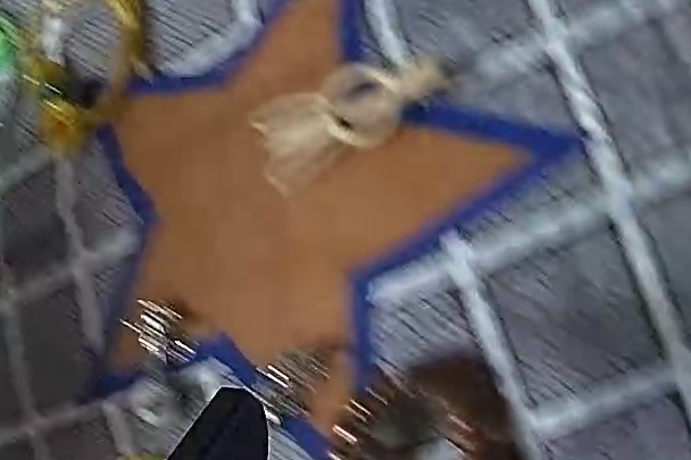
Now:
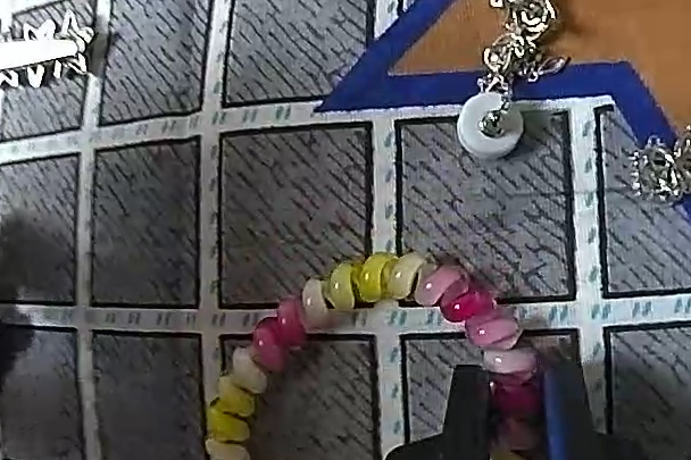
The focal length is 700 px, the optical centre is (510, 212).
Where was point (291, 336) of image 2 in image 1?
out of view
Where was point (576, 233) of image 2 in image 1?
out of view
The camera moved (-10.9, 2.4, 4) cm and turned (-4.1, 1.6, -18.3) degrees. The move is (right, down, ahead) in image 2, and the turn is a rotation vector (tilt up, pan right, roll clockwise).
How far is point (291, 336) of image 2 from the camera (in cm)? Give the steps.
Match in image 1: out of view, so can't triangulate
Depth ≈ 13.3 cm
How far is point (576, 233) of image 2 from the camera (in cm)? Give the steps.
Match in image 1: out of view, so can't triangulate
Depth ≈ 13.2 cm
